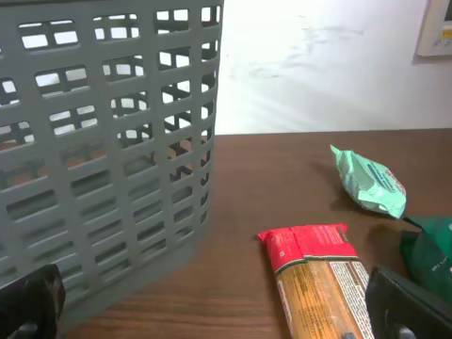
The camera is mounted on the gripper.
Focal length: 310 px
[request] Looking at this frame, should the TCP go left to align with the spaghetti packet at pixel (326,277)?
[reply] no
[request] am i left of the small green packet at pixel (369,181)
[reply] yes
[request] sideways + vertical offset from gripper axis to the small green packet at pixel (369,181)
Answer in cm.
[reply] right: 18.5, down: 9.6
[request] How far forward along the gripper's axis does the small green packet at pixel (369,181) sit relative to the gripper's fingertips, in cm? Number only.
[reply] 25.9
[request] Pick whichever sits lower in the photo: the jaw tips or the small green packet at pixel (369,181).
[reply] the jaw tips
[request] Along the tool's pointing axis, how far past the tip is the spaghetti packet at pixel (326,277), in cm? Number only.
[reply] 12.4
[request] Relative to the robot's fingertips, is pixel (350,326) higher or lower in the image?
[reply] lower
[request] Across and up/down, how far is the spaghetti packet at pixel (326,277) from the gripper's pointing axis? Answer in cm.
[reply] right: 9.2, down: 11.9
